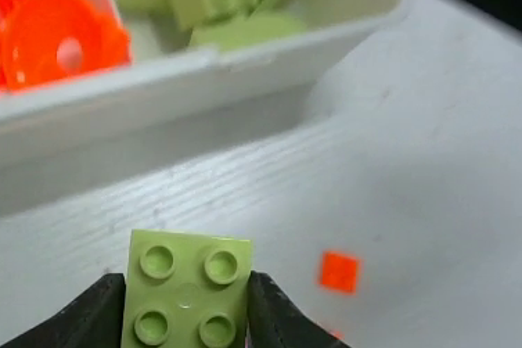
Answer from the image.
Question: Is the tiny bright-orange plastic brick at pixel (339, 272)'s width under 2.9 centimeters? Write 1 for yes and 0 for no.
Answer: 1

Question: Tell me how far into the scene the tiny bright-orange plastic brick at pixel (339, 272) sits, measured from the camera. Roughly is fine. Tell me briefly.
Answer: Close to 24 centimeters.

